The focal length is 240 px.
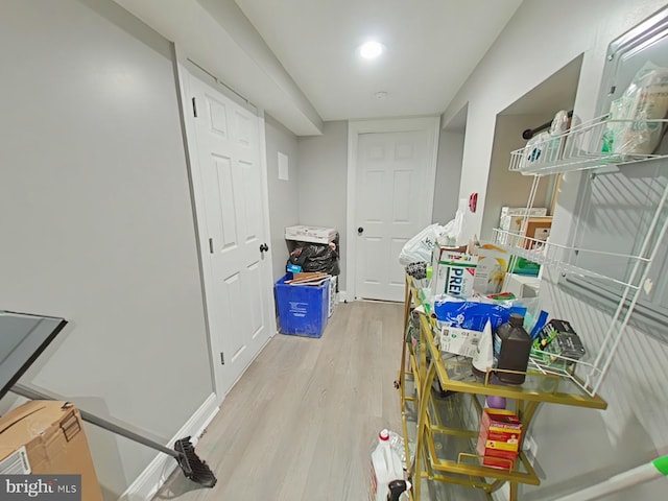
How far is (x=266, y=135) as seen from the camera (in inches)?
88.5

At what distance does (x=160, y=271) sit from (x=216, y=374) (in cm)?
86

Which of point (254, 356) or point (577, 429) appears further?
point (254, 356)

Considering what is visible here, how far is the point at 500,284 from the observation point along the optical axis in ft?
3.29

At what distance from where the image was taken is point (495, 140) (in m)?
1.39

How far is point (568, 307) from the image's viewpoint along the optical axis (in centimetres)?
80

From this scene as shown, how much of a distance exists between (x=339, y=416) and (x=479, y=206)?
5.36 feet

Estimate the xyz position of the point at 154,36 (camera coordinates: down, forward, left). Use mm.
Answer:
(-1002, 1135, 837)

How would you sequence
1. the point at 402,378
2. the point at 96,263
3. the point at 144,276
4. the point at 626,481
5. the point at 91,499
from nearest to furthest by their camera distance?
the point at 626,481 < the point at 91,499 < the point at 96,263 < the point at 144,276 < the point at 402,378

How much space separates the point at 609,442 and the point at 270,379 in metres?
1.85

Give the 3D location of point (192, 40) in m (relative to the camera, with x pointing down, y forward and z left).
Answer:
(-1.04, 1.20, 0.70)

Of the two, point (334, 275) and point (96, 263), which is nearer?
point (96, 263)

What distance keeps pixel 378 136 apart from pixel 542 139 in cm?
228

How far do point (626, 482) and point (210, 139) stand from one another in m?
2.02

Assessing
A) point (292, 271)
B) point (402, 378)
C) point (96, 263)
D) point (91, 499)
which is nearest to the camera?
point (91, 499)

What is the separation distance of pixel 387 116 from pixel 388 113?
0.10m

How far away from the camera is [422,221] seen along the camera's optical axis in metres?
2.97

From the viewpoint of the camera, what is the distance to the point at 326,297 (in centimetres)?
262

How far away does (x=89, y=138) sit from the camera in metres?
0.88

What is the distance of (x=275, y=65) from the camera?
1628mm

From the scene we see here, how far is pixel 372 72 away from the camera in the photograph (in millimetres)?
1799

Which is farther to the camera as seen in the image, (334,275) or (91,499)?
(334,275)

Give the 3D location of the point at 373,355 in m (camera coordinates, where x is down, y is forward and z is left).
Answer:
(0.96, 2.22, -0.36)
